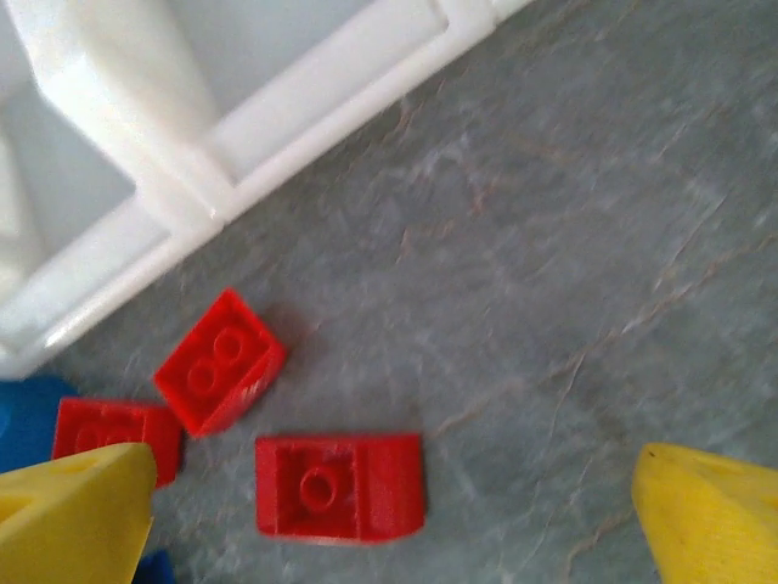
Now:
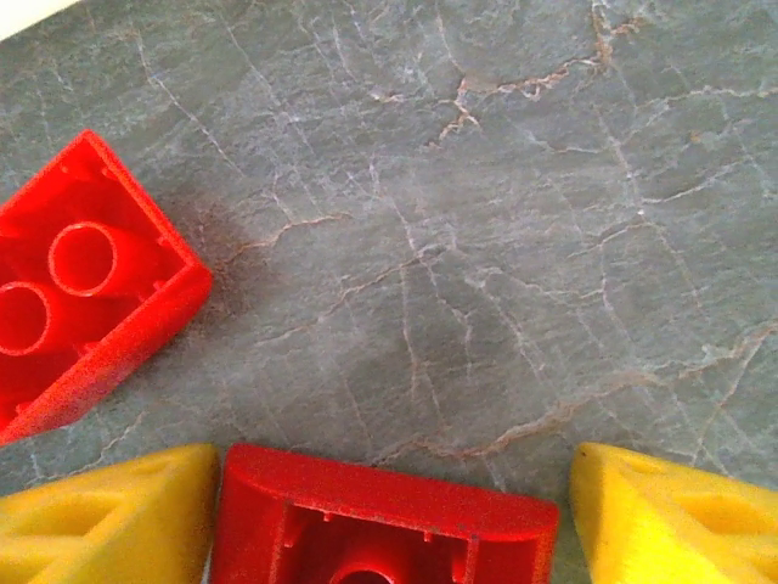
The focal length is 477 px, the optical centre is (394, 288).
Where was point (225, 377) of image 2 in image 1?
[298, 402]
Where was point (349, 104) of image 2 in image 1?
[349, 249]
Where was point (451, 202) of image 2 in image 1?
[405, 297]
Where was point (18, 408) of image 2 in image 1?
[203, 421]
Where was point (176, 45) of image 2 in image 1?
[263, 230]
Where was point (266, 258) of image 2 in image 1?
[314, 337]
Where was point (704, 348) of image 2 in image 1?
[550, 365]
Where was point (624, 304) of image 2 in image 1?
[502, 344]
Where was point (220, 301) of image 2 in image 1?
[293, 362]
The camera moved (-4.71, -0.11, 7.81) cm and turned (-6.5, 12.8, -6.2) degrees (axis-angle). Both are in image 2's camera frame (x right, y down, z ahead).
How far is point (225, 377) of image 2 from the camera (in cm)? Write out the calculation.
Same point in image 1: (298, 402)
Lens distortion: small
With the camera's turn undone = (298, 402) rotated by (6.5, -12.8, 6.2) degrees = (173, 335)
Shift in x = 173 − 225 = -52 px
Pixels from centre = 173 − 394 = -221 px
Depth = (focal length × move right − pixels from centre × move ahead) ÷ shift = (477 × (-4.71) − (-221) × 7.81) ÷ (-52) = (-2246.67 − (-1726.01)) ÷ (-52) = -520.66 ÷ (-52) = 10.0 cm
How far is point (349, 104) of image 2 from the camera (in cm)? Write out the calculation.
Same point in image 1: (349, 249)
Lens distortion: small
With the camera's turn undone = (349, 249) rotated by (6.5, -12.8, 6.2) degrees = (244, 179)
Shift in x = 244 − 349 = -105 px
Pixels from centre = 244 − 394 = -150 px
Depth = (focal length × move right − pixels from centre × move ahead) ÷ shift = (477 × (-4.71) − (-150) × 7.81) ÷ (-105) = (-2246.67 − (-1171.5)) ÷ (-105) = -1075.17 ÷ (-105) = 10.2 cm
